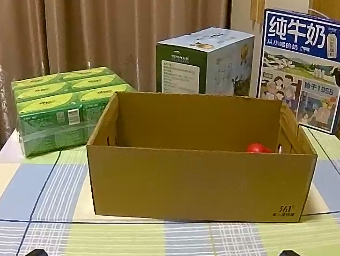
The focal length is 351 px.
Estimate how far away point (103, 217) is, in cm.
55.2
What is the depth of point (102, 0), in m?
1.522
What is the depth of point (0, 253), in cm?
47.0
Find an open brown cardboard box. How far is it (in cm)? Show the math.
Pixel: (197, 189)
Edge pixels: (87, 154), (316, 162)
Apparent size = sqrt((316 - 87)^2 + (162 - 154)^2) = 229 px
True size: about 33.1 cm
Depth = focal length * true size / apparent size = 351 * 33.1 / 229 = 50.7 cm
